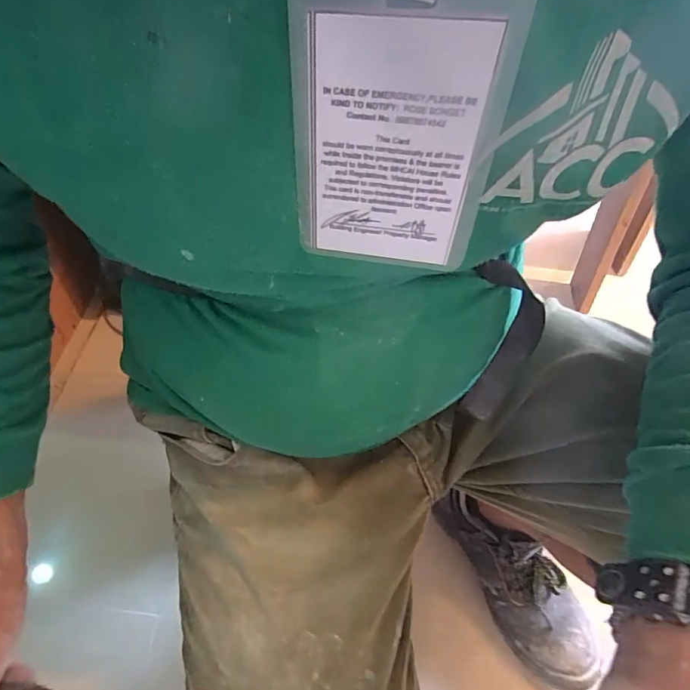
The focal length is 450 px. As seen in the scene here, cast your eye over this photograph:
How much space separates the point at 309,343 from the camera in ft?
0.86

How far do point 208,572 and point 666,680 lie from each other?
11.02 inches

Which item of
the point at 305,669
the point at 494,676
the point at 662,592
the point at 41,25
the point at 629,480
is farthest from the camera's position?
the point at 494,676

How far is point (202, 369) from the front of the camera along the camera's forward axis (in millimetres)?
296

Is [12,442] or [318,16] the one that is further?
[12,442]

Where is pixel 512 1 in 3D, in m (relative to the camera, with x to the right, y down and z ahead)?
(0.045, -0.094, 0.131)

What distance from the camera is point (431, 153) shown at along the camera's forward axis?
164 mm

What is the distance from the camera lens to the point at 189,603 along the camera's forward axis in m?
0.34

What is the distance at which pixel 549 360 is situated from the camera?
1.166 ft

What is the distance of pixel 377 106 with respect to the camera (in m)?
0.16

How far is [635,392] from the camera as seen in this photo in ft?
1.02

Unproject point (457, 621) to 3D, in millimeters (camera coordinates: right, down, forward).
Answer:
(150, 380, 614)

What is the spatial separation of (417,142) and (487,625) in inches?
25.79

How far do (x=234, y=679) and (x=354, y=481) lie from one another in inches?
6.39

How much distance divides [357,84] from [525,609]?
2.079 ft

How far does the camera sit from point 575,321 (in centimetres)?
36.4

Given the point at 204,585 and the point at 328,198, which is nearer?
the point at 328,198

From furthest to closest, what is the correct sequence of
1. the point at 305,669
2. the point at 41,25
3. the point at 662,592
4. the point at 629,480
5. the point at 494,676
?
the point at 494,676
the point at 305,669
the point at 629,480
the point at 662,592
the point at 41,25

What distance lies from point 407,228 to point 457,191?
24 mm

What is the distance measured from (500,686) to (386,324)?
554 millimetres

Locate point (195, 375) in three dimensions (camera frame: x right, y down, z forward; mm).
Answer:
(-105, 21, 304)

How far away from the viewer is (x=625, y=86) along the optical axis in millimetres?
190

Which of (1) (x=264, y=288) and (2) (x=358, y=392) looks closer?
(1) (x=264, y=288)
